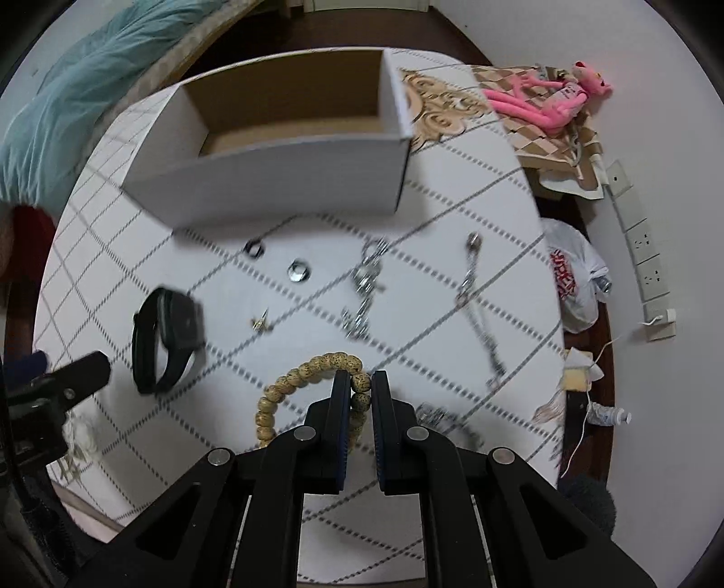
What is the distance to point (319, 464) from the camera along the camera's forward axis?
6.6 centimetres

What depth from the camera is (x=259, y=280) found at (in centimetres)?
18.7

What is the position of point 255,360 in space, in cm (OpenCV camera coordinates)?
(-6.8, 3.5, 17.3)

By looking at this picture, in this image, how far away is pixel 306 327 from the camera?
179 mm

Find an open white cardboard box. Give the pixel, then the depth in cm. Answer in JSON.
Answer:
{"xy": [271, 180], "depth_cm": 15.6}

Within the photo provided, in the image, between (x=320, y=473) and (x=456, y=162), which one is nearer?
(x=320, y=473)

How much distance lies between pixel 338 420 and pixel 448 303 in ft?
0.414

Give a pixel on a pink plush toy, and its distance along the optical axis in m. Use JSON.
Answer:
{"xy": [548, 102], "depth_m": 0.485}

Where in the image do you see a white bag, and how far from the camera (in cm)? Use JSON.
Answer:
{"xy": [572, 276], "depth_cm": 47.7}

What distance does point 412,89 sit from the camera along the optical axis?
242 millimetres

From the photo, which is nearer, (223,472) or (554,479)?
(223,472)

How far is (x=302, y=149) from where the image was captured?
133 millimetres

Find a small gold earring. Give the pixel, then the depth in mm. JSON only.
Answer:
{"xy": [261, 322], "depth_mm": 179}

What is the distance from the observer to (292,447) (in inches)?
2.69

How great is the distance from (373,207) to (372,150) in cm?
5.8

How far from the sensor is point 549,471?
153 millimetres

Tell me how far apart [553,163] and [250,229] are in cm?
70.2

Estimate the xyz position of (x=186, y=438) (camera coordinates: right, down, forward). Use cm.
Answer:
(-12.6, 9.5, 15.8)

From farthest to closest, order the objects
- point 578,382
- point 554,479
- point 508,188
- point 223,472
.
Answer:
point 578,382
point 508,188
point 554,479
point 223,472

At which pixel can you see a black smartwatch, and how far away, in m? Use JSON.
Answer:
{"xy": [167, 339], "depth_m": 0.142}

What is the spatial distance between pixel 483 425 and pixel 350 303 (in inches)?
4.89

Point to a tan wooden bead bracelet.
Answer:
(289, 385)

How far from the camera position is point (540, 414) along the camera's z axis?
0.164 meters
